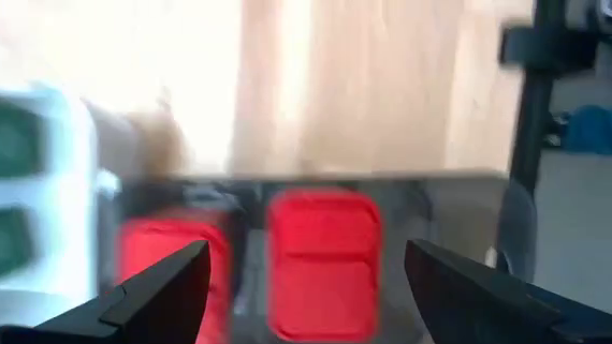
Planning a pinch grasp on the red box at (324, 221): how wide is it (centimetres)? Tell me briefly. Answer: Around 4.6 cm across.
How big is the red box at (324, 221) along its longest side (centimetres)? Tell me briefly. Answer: 6.6 cm.
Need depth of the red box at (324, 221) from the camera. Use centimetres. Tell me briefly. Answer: 14.8 cm.
